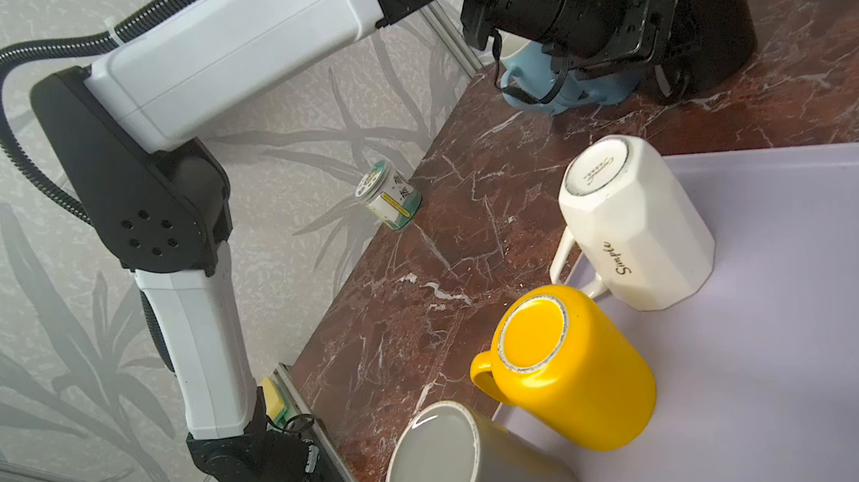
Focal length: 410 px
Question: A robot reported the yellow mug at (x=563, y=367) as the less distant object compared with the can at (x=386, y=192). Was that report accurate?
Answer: yes

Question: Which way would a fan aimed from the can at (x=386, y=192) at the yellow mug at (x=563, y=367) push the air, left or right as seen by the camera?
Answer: right

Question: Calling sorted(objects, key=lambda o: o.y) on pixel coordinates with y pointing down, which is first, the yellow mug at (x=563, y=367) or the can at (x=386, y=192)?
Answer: the can

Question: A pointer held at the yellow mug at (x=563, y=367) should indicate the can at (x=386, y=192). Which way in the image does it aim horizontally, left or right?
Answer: left

